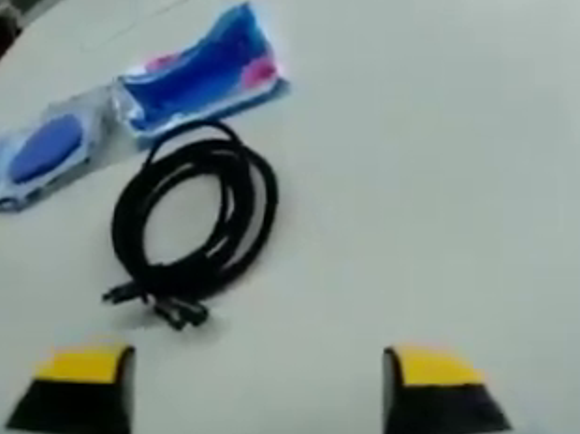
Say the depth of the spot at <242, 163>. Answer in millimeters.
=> I'd estimate 218 mm.
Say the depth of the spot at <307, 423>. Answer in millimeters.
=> I'd estimate 144 mm.
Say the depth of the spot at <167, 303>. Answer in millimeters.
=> I'd estimate 185 mm.
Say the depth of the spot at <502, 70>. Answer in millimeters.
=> I'd estimate 201 mm.
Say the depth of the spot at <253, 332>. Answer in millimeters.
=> I'd estimate 175 mm.
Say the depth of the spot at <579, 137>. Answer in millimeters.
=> I'd estimate 161 mm.
